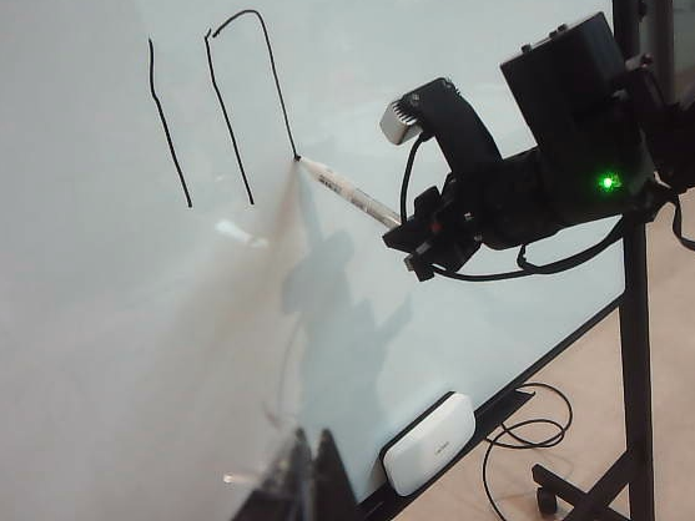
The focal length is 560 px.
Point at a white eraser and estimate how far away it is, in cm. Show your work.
Position in the image: (427, 445)
Endpoints: (388, 479), (472, 407)
Apparent size = sqrt((472 - 388)^2 + (479 - 407)^2) = 111 px
True size ≈ 13.1 cm
Depth = focal length * true size / apparent size = 560 * 13.1 / 111 = 66.1 cm
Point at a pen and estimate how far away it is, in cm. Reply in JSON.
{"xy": [325, 175], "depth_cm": 51.1}
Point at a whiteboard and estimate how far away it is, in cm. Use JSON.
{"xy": [147, 337], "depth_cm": 45.0}
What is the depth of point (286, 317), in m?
0.525
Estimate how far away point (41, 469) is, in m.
0.421
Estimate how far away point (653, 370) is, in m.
1.670
